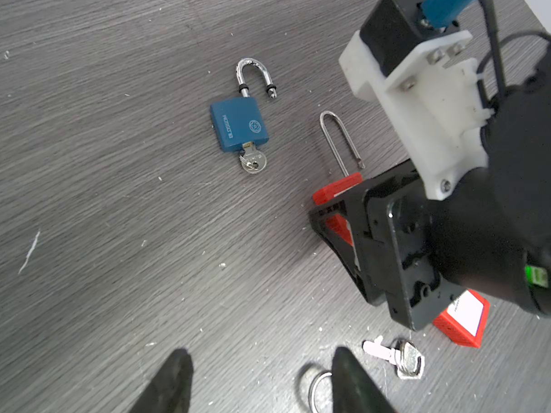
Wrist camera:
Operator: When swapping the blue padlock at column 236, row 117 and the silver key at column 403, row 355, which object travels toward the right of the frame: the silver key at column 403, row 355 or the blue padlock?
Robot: The blue padlock
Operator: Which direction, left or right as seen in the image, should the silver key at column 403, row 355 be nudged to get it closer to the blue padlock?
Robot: Left
